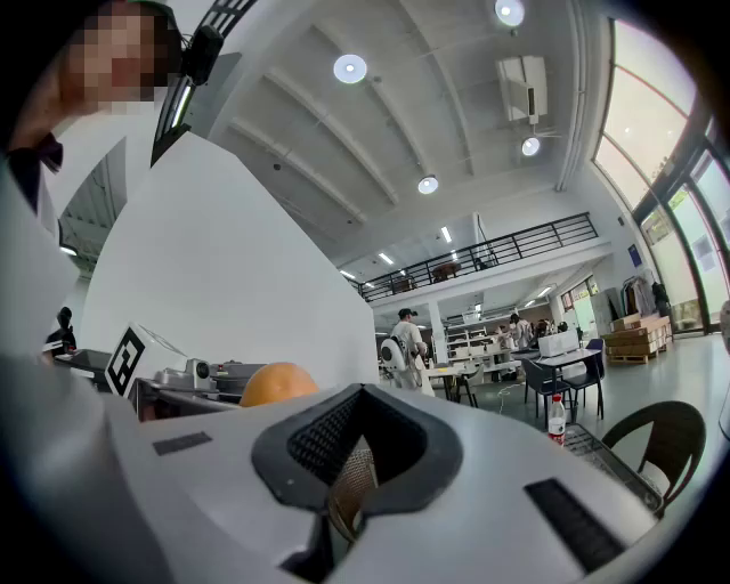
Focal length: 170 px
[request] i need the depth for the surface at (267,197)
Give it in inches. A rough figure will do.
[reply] The surface at (267,197) sits about 72 in away.
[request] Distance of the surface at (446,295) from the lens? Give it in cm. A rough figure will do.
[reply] 416 cm.
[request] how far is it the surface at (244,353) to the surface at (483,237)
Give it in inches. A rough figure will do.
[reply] It comes to 268 in.
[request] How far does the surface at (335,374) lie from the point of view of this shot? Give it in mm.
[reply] The camera is 2152 mm from the surface at (335,374).
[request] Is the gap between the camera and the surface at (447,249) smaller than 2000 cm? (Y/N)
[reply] Y
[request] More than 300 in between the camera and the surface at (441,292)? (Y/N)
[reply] N
